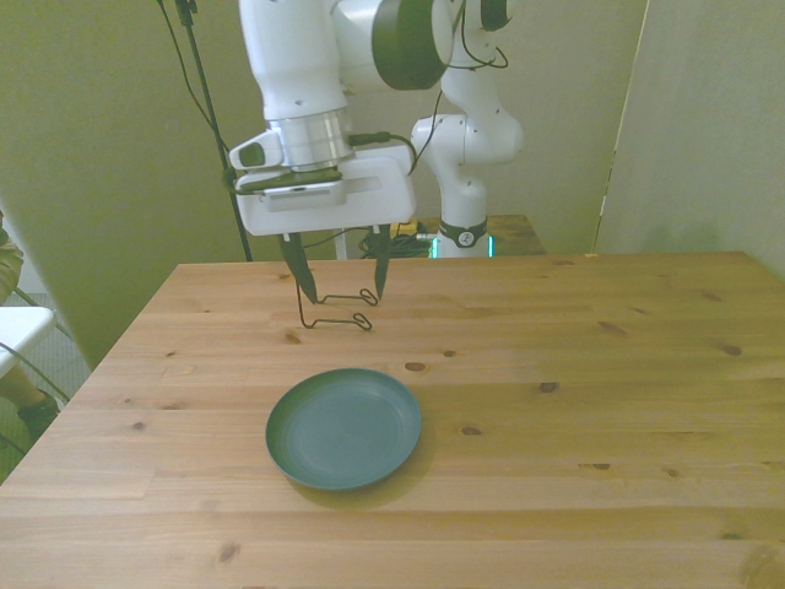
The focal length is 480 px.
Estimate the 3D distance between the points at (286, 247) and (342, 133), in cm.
15.6
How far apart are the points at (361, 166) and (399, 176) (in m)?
0.041
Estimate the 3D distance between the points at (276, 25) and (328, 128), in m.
0.098
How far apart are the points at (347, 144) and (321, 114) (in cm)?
4.3
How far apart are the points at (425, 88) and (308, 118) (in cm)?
13.4
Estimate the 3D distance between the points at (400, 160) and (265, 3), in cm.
18.8
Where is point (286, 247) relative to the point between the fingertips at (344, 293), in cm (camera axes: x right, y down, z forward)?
-6.6, -5.6, -3.2
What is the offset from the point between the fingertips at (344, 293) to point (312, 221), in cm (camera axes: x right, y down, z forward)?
-3.0, -8.2, -6.2
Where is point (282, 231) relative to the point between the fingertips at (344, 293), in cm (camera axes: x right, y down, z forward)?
-6.8, -7.4, -4.2
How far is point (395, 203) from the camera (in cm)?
52.2
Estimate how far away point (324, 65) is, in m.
0.462
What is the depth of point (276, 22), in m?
0.433
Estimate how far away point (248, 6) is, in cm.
43.7
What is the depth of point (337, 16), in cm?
49.6
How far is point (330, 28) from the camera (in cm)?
46.5
